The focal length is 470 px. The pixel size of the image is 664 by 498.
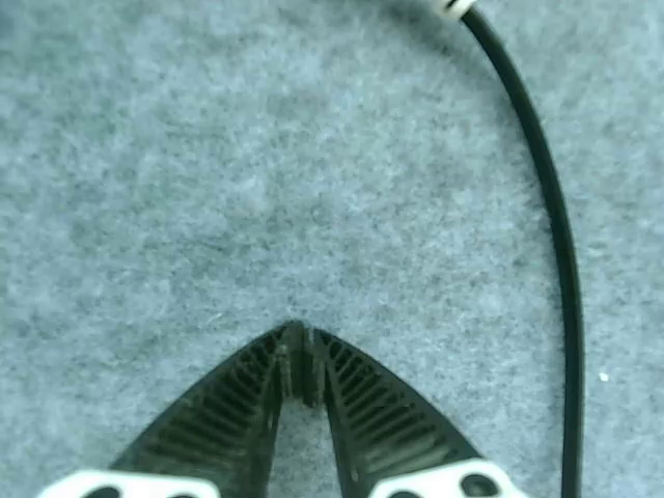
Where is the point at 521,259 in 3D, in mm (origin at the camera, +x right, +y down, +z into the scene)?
(44, 3, 116)

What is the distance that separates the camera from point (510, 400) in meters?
0.12

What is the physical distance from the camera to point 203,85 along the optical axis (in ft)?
0.35

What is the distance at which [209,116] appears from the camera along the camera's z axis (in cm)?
10.7

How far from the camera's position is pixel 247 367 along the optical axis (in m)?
0.10

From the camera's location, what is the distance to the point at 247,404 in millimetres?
92

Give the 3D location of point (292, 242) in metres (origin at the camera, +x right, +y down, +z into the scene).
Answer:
(-0.013, -0.002, 0.113)

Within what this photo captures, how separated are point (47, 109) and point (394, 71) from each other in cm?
7.9

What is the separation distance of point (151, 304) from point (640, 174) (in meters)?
0.12

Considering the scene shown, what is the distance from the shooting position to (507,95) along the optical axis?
4.32 inches

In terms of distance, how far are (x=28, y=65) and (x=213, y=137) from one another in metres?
0.04

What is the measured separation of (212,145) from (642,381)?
12.5cm

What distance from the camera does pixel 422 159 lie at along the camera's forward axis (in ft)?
0.36

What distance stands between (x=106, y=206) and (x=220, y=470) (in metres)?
0.07

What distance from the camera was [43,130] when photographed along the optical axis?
10.6 cm

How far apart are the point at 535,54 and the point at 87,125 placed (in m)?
0.10

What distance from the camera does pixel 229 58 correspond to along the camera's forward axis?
10.6 cm

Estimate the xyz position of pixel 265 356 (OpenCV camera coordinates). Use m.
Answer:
(-0.018, 0.024, 0.105)
